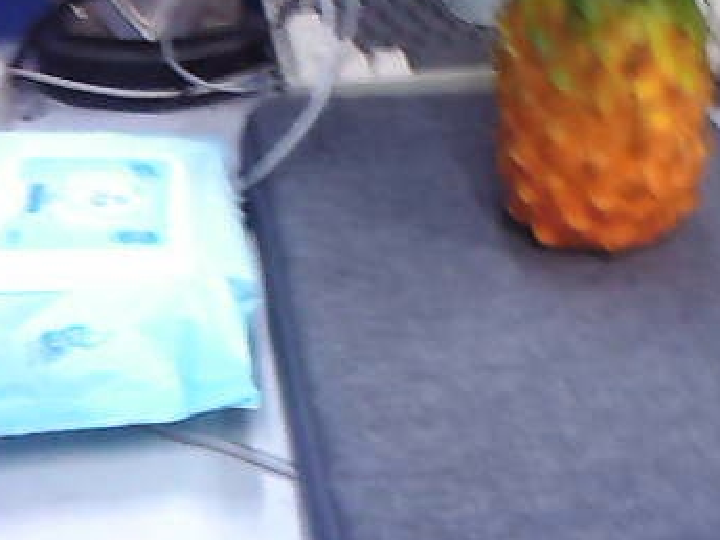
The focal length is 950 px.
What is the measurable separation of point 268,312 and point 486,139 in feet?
0.635

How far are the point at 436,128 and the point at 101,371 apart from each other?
0.906ft

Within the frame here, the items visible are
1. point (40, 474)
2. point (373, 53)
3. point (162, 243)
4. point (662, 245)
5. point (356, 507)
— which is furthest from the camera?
point (373, 53)

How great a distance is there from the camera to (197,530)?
0.305m

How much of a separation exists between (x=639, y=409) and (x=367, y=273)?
0.436 ft

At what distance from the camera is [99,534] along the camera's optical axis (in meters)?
0.305

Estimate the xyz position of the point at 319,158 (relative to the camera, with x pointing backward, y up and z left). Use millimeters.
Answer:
(-497, 57, 20)

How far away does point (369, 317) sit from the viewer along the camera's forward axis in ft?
1.199

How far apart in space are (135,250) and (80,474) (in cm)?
8.0

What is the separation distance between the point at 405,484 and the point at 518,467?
0.117 ft

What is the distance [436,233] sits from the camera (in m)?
0.427

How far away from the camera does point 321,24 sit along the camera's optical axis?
628mm

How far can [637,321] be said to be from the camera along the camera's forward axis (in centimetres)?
36.1

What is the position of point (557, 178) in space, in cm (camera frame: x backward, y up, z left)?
(-40.1, 3.9, -8.4)

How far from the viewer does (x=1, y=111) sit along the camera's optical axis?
22.04 inches

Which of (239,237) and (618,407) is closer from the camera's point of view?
(618,407)

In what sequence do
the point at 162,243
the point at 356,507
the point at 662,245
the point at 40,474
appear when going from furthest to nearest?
the point at 662,245
the point at 162,243
the point at 40,474
the point at 356,507

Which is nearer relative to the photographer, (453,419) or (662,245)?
(453,419)

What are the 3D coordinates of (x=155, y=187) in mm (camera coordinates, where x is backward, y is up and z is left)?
(-407, 34, 82)

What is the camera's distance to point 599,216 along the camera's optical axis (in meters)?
0.401

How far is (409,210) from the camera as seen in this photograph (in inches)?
17.65

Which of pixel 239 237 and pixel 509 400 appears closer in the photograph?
pixel 509 400

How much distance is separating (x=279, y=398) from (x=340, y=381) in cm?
3.6
